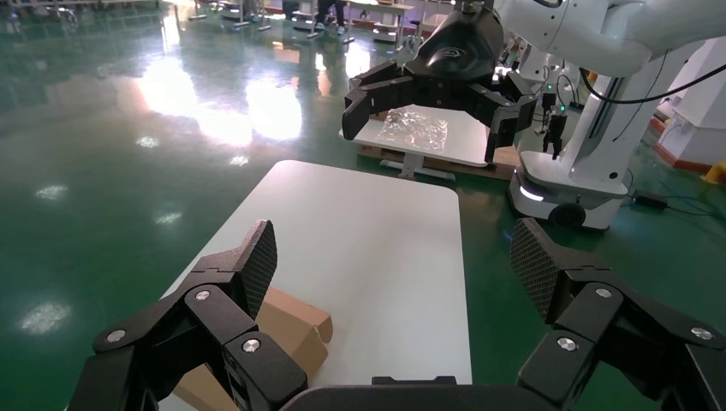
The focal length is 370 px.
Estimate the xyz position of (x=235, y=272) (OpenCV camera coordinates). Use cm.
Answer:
(-4.1, 2.0, 12.0)

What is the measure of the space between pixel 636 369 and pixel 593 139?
53.1 cm

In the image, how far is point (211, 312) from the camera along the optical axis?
0.324 feet

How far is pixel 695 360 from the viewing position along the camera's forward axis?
83mm

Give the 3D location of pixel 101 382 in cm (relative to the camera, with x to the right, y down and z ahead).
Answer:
(-5.6, 3.7, 7.9)

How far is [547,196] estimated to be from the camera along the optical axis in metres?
0.583

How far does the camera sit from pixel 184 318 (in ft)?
0.348

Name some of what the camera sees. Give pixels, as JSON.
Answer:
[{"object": "chunkier box", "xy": [290, 329]}]

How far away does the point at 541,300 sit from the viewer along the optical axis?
132 millimetres

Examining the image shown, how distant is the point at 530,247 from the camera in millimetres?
142

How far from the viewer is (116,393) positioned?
0.250 ft

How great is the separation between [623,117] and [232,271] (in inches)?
22.75

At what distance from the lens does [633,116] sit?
1.664 feet
